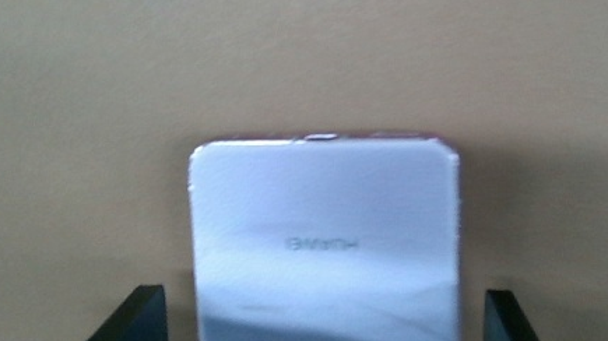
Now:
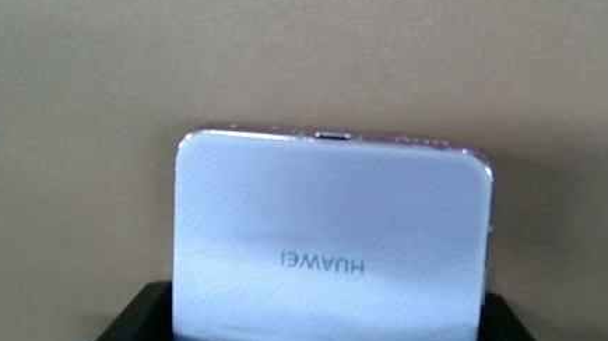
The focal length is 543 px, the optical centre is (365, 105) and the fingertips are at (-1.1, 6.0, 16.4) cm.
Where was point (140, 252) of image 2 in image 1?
[158, 249]
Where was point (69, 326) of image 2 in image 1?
[90, 313]
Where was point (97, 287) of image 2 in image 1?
[116, 279]
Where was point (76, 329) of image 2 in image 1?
[96, 315]
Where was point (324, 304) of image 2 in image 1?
[326, 279]
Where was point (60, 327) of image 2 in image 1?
[82, 314]
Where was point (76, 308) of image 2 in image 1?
[97, 297]
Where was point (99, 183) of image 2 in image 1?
[117, 188]
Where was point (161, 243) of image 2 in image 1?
[177, 240]
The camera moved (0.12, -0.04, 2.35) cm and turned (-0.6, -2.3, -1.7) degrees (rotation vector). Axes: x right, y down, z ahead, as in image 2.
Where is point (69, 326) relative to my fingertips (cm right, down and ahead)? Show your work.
Same point in image 1: (90, 313)
Lens distortion: small
Without the rotation = (90, 313) rotated by (0.6, 2.3, 1.7) degrees = (112, 295)
Parallax in x = 112 - 69 = 43 px
Pixels from centre = 112 - 365 = -253 px
Depth = (focal length * move right - pixels from centre * move ahead) / parallax = (543 * 0.12 - (-253) * 2.35) / 43 = (65.16 - (-594.55)) / 43 = 659.71 / 43 = 15.3 cm
Right of the camera ~ -8.5 cm
Down from the camera ~ 6.3 cm
From the fingertips = (right, down, depth) - fingertips = (-8.5, 6.3, 15.3) - (-1.1, 6.0, 16.4) = (-7.4, 0.3, -1.1) cm
Is that point where the fingertips would close? no
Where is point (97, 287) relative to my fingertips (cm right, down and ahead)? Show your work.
Same point in image 1: (116, 279)
Lens distortion: small
Without the rotation = (116, 279) rotated by (0.6, 2.3, 1.7) degrees = (138, 263)
Parallax in x = 138 - 97 = 41 px
Pixels from centre = 138 - 365 = -227 px
Depth = (focal length * move right - pixels from centre * move ahead) / parallax = (543 * 0.12 - (-227) * 2.35) / 41 = (65.16 - (-533.45)) / 41 = 598.61 / 41 = 14.6 cm
Right of the camera = (x - centre x) * depth / focal length = (97 - 365) * 14.6 / 543 = -7.2 cm
Down from the camera = (y - centre y) * depth / focal length = (287 - 105) * 14.6 / 543 = 4.9 cm
From the fingertips = (right, down, depth) - fingertips = (-7.2, 4.9, 14.6) - (-1.1, 6.0, 16.4) = (-6.1, -1.1, -1.8) cm
Is that point where the fingertips would close? no
